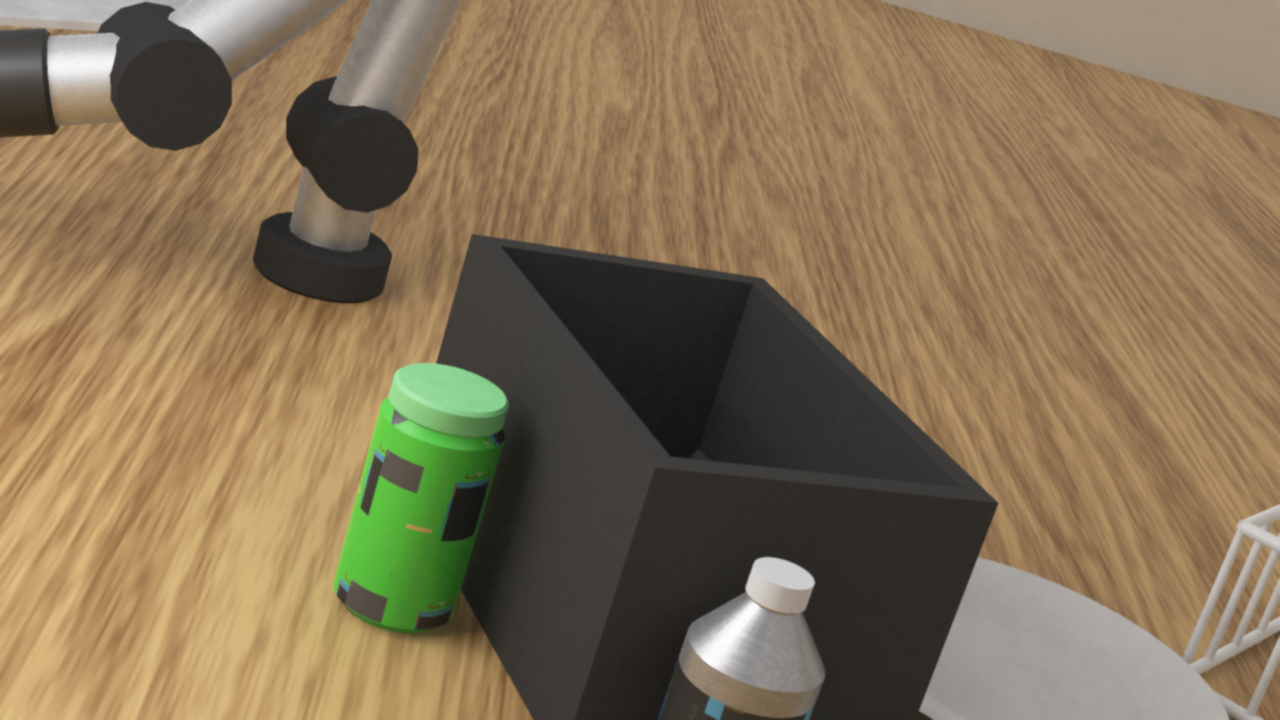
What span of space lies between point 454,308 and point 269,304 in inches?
12.09

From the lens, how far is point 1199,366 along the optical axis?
6.861 ft

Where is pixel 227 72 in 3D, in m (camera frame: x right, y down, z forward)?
(-0.273, -0.190, 1.394)

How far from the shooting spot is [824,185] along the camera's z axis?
7.667ft

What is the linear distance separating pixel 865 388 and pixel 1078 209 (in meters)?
1.475

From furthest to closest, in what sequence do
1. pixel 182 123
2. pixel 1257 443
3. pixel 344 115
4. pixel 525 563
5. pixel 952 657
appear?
1. pixel 1257 443
2. pixel 344 115
3. pixel 182 123
4. pixel 952 657
5. pixel 525 563

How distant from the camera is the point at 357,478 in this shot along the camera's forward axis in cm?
129.9

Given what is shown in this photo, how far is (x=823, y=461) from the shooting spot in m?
1.221

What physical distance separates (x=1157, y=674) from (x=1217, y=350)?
898 millimetres

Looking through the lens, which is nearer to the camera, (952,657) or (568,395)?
(568,395)

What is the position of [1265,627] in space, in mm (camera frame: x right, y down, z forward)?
(435, 186, 1465)

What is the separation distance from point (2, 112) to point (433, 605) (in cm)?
49.0

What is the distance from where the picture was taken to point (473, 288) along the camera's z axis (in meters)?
1.238

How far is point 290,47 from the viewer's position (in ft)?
7.294

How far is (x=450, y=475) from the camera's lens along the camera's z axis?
1098 mm

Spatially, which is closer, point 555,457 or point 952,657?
point 555,457

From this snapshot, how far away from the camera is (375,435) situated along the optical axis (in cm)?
111.5
